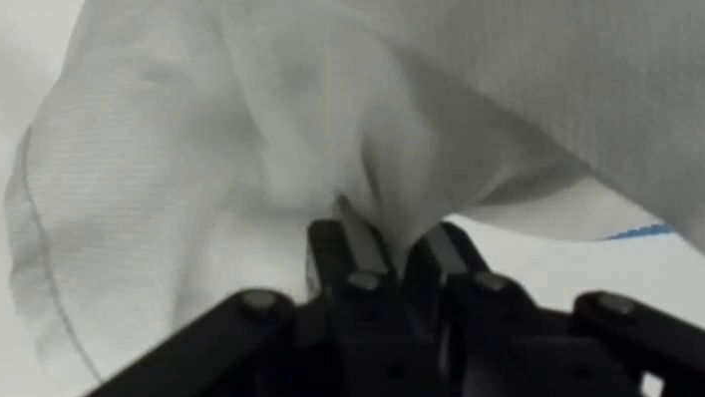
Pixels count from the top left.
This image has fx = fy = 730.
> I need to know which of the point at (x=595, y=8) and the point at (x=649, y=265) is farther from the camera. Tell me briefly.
The point at (x=649, y=265), it's more distant.
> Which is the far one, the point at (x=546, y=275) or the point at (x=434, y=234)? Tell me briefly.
The point at (x=546, y=275) sits farther back.
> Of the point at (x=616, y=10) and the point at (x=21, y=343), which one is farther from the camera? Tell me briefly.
That would be the point at (x=21, y=343).
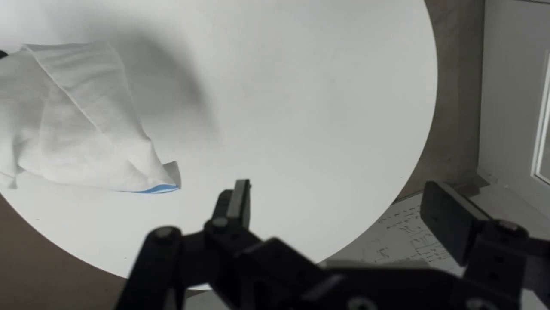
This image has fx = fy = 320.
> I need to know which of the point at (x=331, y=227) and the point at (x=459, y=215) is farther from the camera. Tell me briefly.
The point at (x=331, y=227), it's more distant.
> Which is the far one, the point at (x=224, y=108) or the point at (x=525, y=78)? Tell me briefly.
The point at (x=525, y=78) sits farther back.
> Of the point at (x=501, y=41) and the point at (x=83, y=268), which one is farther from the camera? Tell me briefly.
That would be the point at (x=83, y=268).
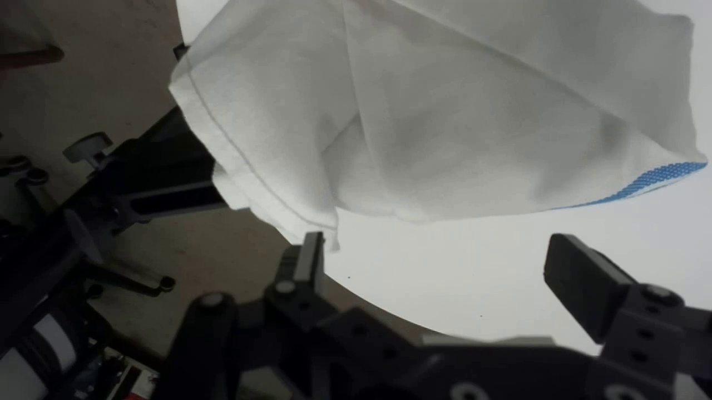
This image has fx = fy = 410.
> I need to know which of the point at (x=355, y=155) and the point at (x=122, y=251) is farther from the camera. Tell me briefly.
The point at (x=122, y=251), it's more distant.
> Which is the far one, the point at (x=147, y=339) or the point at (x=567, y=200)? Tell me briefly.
The point at (x=147, y=339) sits farther back.
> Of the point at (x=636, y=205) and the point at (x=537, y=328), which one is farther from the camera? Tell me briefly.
That would be the point at (x=537, y=328).
